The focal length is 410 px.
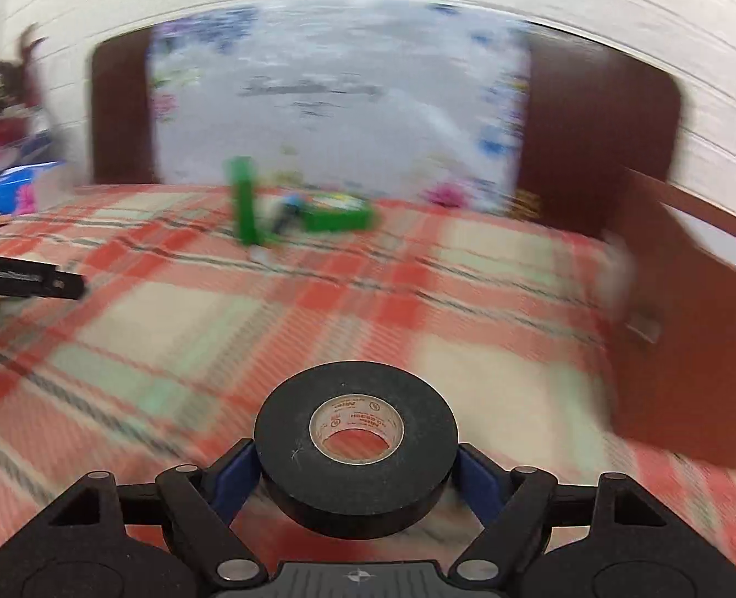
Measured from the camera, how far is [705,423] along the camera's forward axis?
0.462ft

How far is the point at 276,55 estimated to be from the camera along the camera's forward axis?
42.4 centimetres

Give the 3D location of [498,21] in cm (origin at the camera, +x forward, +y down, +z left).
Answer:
(35.8, -31.1, -14.2)

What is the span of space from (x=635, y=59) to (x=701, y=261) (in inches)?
15.07

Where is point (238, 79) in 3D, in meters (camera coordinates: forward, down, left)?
(0.445, -0.282, 0.159)

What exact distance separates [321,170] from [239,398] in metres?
0.368

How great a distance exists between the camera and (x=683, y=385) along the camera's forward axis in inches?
5.52

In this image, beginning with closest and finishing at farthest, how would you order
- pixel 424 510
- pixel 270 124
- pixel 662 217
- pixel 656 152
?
pixel 424 510
pixel 662 217
pixel 656 152
pixel 270 124

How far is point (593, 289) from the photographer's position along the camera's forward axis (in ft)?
1.009

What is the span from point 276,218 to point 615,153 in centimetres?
37.6

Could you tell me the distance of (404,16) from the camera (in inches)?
14.88

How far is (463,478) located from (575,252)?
32.8 cm

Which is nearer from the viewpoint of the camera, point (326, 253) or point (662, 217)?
point (662, 217)

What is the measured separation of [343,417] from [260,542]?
0.052 meters

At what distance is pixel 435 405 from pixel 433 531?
0.046 meters

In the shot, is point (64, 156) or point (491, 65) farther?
point (64, 156)

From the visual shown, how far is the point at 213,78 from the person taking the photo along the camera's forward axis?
1.474ft

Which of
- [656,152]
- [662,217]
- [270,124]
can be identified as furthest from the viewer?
[270,124]

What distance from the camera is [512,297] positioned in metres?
0.282

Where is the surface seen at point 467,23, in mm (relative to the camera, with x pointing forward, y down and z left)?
(367, -308, -108)

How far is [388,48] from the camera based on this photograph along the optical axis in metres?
0.399

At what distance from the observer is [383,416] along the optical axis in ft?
0.432

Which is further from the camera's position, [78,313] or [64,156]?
[64,156]
